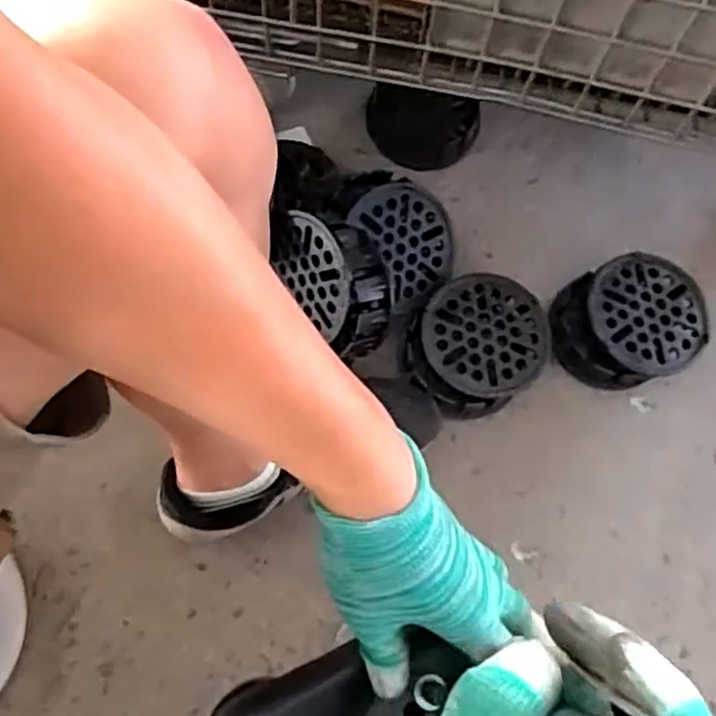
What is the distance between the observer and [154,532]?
0.716 metres

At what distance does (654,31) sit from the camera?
21.96 inches

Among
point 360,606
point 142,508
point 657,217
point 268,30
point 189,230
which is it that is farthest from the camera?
point 657,217

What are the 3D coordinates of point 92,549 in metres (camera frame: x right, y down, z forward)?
(-0.267, 0.193, 0.710)

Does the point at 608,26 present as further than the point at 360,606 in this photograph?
Yes

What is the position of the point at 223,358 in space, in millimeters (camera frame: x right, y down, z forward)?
(-51, 0, 265)

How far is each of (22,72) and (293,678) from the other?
378mm

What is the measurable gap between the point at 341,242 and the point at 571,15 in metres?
0.266

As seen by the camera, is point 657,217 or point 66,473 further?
point 657,217

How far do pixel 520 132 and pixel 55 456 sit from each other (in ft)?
2.105

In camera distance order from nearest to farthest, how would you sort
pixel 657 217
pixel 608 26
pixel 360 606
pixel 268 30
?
pixel 360 606
pixel 608 26
pixel 268 30
pixel 657 217

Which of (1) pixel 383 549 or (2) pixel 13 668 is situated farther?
(2) pixel 13 668

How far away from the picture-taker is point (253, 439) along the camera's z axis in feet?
0.980

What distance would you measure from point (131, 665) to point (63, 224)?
0.586m

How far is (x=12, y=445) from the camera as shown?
384 mm

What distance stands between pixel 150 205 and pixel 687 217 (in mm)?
740

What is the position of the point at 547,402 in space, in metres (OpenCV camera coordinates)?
(0.205, 0.049, 0.766)

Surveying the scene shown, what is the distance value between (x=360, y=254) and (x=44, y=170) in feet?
1.505

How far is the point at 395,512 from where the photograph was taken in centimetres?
32.7

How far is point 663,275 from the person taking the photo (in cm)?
75.1

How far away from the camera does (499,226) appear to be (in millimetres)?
829

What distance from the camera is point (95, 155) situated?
22.4 centimetres

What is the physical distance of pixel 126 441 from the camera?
2.415ft
